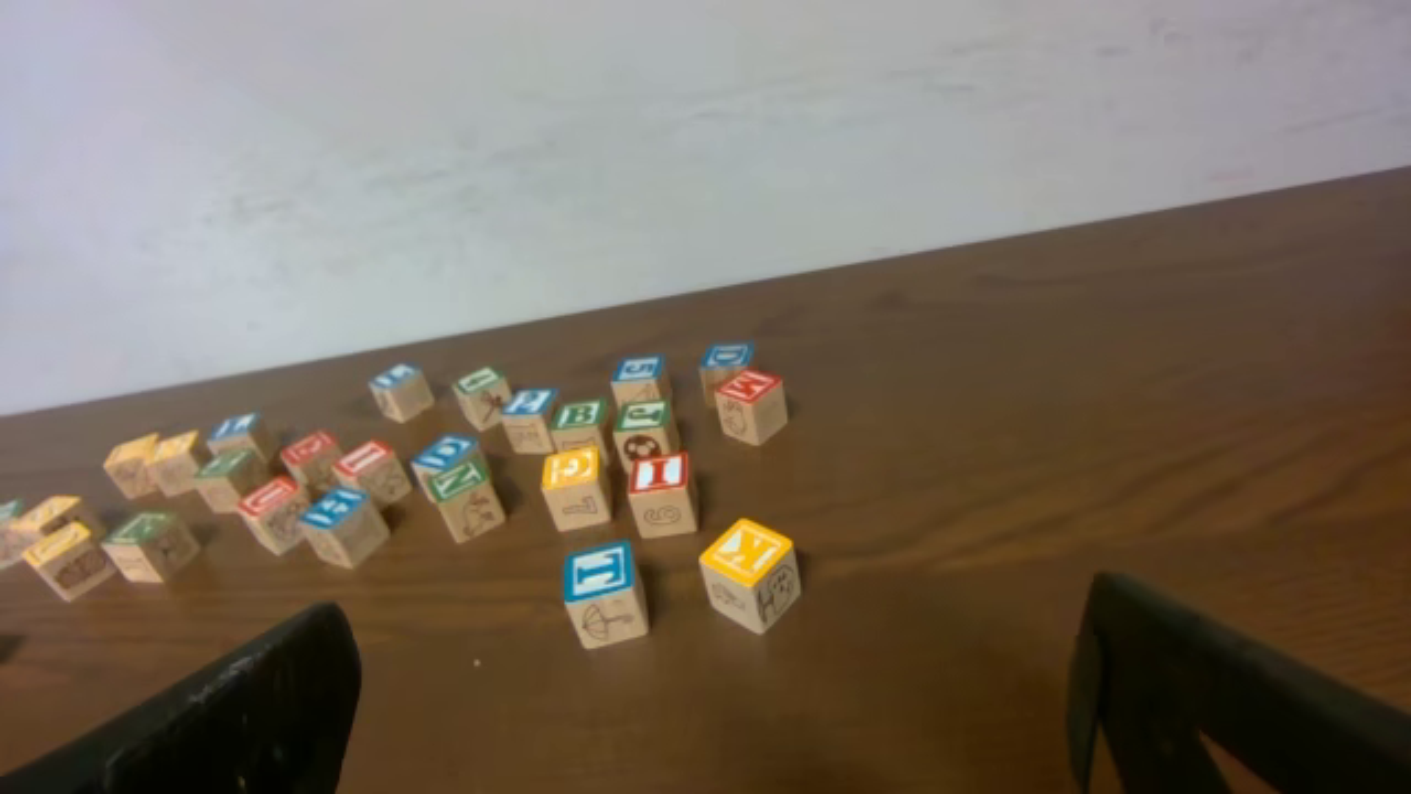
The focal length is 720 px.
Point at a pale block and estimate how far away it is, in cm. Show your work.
Position in the image: (148, 548)
Edge pixels: (131, 521), (174, 574)
Size in the image = √((174 - 131)² + (574 - 521)²) = 68 px
Actual size ≈ 3.9 cm
Depth = focal length × actual size / size in the image = 720 × 3.9 / 68 = 41.3 cm
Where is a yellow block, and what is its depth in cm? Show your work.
Position in the image: (752, 548)
Edge pixels: (724, 572), (769, 530)
Size in the image = √((769 - 724)² + (572 - 530)²) = 62 px
Actual size ≈ 2.7 cm
Depth = focal length × actual size / size in the image = 720 × 2.7 / 62 = 31.4 cm
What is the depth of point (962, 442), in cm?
38.0
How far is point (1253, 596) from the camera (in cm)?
27.0
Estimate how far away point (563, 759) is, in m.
0.270
